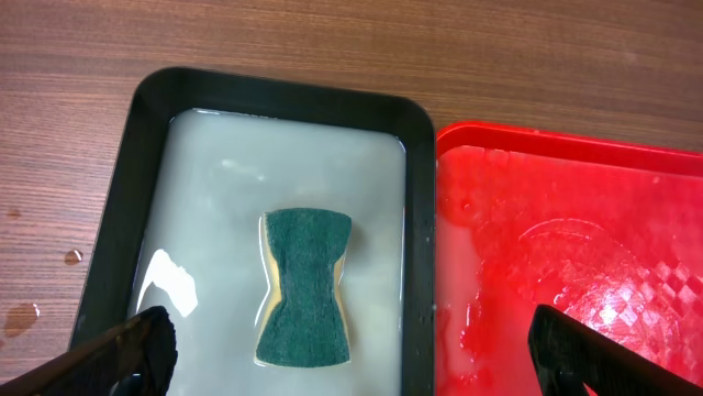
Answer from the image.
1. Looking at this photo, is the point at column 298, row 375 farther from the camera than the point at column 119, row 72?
nope
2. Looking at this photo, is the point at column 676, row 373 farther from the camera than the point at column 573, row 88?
nope
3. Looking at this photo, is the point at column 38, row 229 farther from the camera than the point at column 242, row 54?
nope
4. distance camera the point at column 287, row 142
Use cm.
The estimated depth of the point at column 287, row 142 from the camera is 25.7 cm.
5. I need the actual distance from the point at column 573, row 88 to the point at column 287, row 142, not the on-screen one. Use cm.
distance from the point at column 573, row 88 to the point at column 287, row 142 is roughly 25.5 cm
